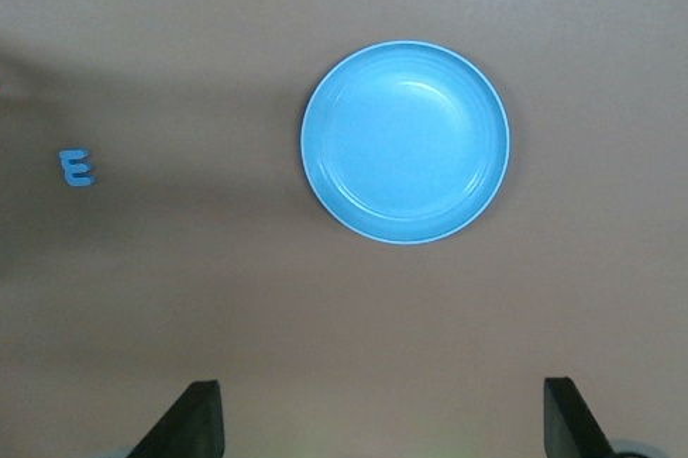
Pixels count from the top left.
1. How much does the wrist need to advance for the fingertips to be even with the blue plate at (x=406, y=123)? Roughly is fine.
Around 0.38 m.
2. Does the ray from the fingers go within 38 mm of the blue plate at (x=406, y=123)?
No.
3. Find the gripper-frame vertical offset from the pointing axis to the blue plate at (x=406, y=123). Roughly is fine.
0.08 m up.
